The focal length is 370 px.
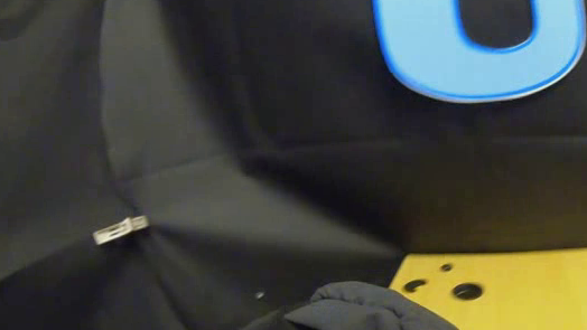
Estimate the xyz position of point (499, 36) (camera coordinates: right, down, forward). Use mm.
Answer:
(252, -205, 392)

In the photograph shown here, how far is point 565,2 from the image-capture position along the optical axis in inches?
12.97

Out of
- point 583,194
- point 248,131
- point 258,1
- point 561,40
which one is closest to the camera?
point 561,40

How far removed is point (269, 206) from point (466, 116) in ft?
1.270

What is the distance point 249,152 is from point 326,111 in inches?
6.80

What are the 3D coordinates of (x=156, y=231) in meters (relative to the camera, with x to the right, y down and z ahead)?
(-0.265, 0.125, 0.627)

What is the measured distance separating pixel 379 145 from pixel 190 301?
0.476 m

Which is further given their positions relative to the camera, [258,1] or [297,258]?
[297,258]

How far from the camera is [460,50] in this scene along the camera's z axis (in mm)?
421

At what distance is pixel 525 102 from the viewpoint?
407 mm

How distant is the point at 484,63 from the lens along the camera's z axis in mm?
412

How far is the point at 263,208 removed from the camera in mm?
661

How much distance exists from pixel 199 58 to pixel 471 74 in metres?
0.457

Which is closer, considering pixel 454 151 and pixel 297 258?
pixel 454 151

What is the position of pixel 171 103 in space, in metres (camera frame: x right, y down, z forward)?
(-0.236, -0.128, 0.640)

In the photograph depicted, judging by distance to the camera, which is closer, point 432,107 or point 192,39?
point 432,107

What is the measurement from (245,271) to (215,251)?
71 millimetres

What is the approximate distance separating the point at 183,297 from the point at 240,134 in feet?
1.160

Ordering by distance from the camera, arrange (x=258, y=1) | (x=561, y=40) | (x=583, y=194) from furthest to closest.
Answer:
(x=258, y=1) > (x=583, y=194) > (x=561, y=40)

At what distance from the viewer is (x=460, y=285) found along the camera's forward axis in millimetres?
507

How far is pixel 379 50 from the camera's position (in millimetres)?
477

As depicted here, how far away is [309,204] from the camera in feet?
2.149

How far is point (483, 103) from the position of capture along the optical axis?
43.6cm
